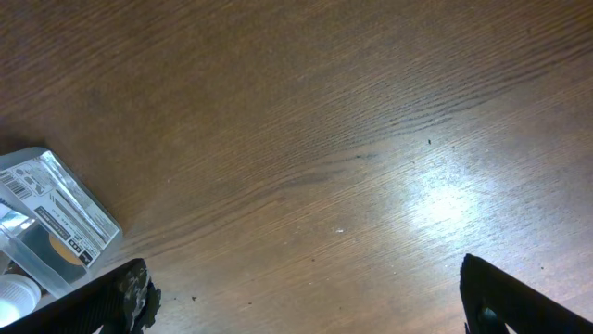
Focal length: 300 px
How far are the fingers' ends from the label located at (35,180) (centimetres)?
23.8
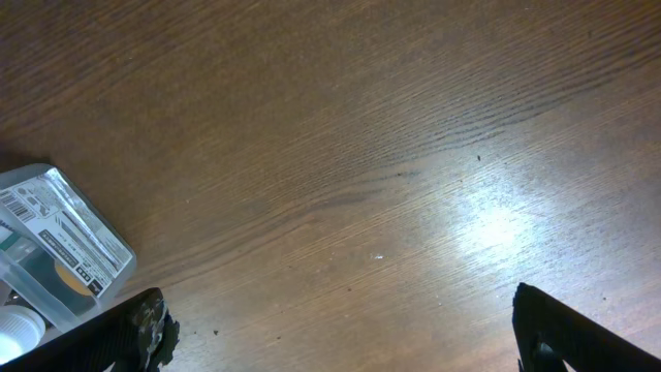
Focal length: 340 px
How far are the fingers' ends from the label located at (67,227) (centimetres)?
23.1
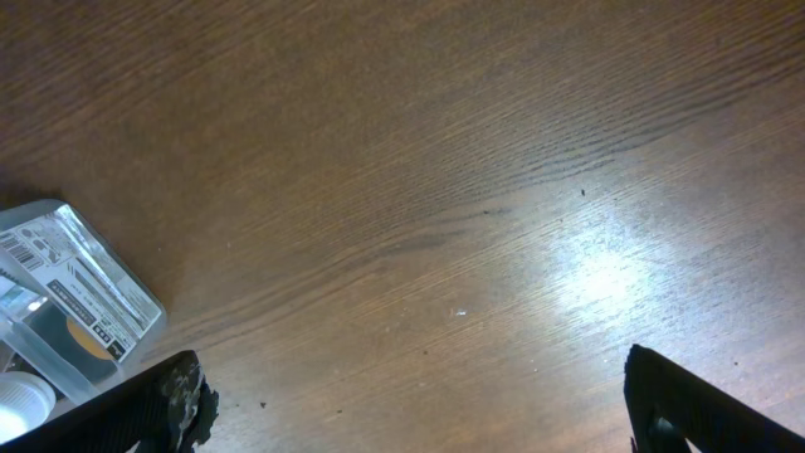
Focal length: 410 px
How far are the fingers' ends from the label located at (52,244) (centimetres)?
23.9
